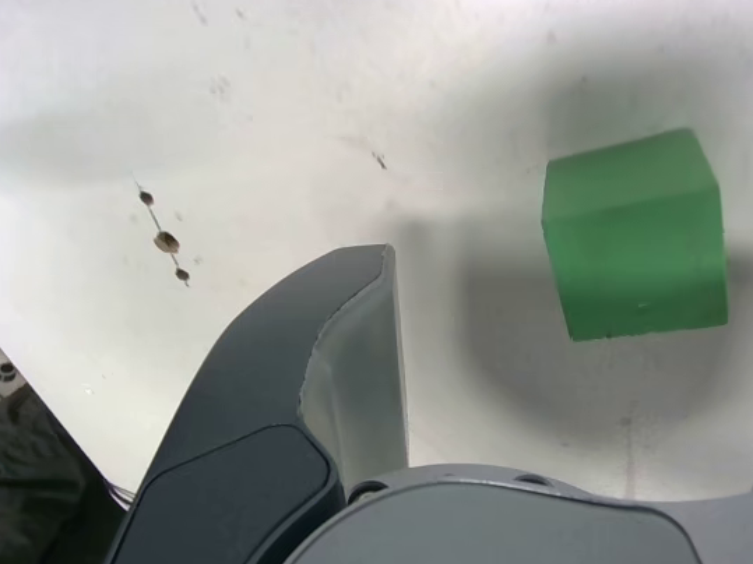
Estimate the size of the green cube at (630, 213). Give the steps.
Physical size ≈ 5.4 cm
Endpoints: (623, 144), (644, 333)
Size in pixels = √((644 − 623)² + (333 − 144)²) = 190 px
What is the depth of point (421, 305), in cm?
21.3
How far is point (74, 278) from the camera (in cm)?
26.1
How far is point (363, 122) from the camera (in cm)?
17.5
